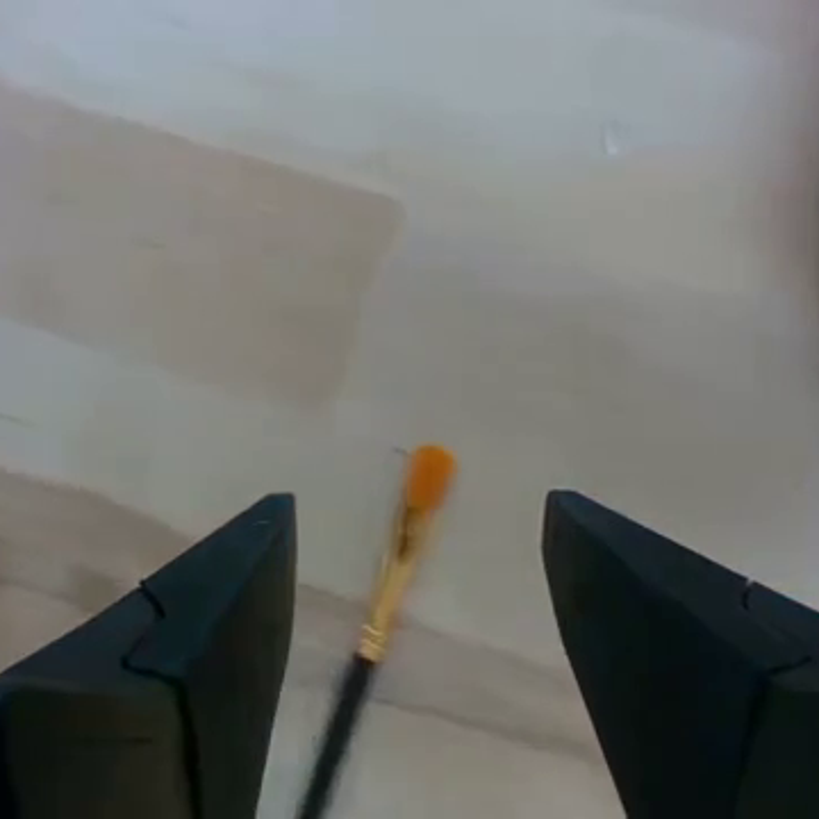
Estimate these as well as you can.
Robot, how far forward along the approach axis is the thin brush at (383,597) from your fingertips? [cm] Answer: 2.4 cm
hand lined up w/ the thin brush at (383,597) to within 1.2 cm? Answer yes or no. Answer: no
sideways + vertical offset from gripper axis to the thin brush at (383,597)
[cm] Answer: 0.7 cm to the left / 2.9 cm down
